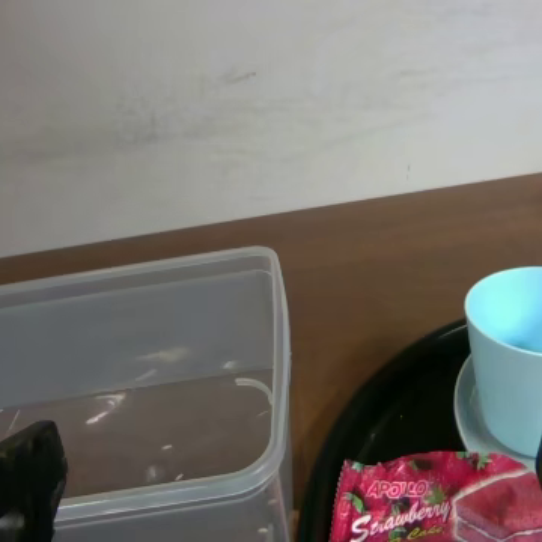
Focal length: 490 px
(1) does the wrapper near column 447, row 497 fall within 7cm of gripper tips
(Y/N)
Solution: N
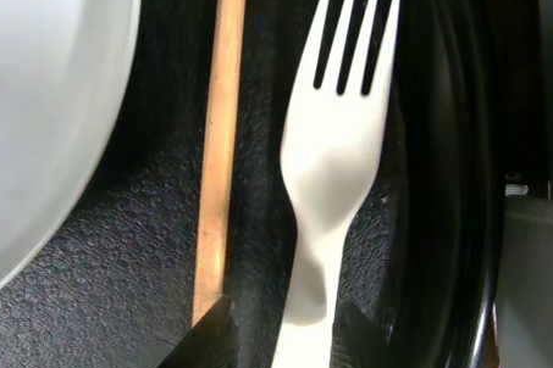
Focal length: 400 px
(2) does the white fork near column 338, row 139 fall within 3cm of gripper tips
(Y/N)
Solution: N
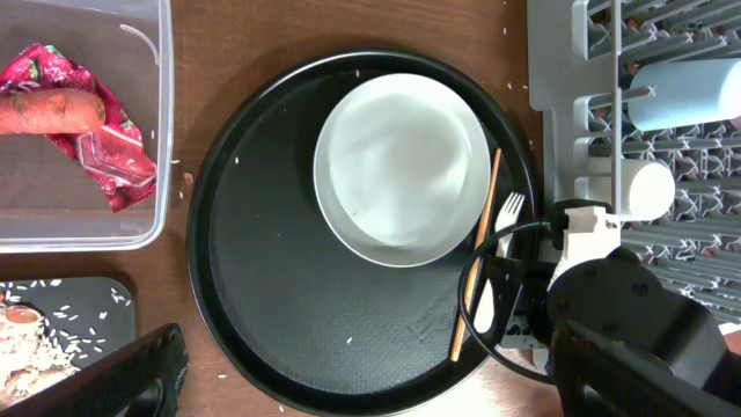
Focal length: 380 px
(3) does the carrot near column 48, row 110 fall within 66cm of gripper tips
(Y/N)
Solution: Y
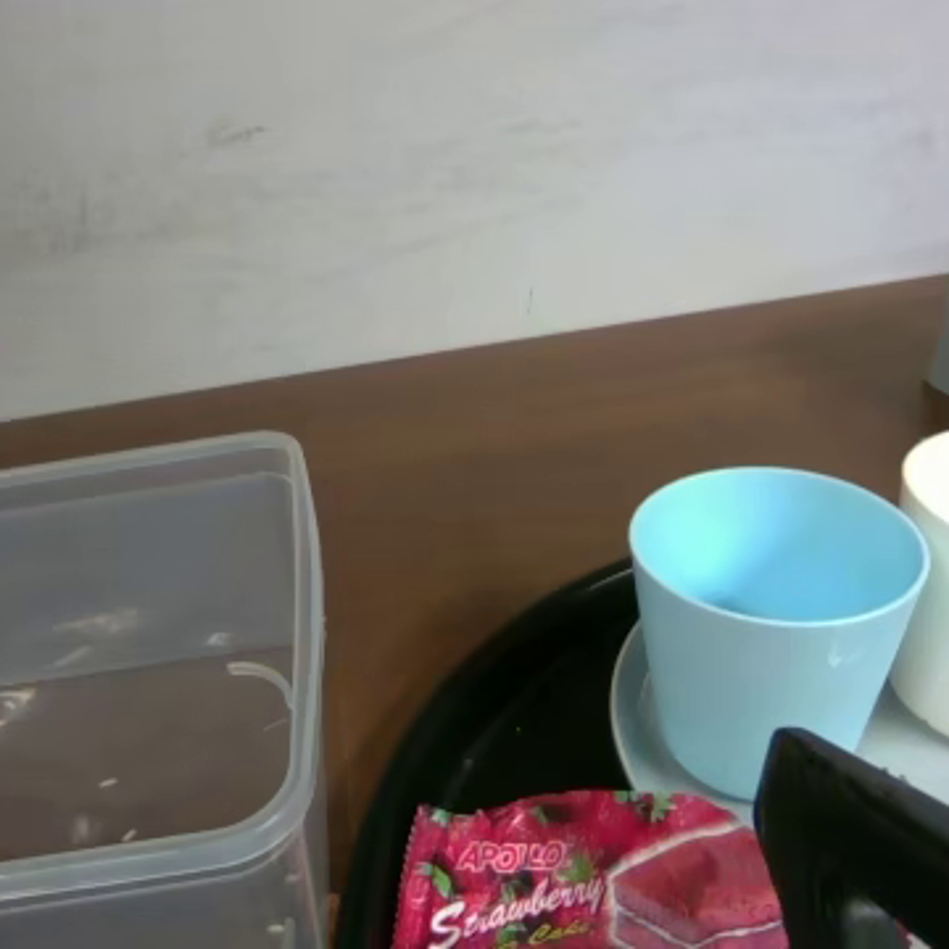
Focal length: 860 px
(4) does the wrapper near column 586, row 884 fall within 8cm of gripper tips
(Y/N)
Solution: N
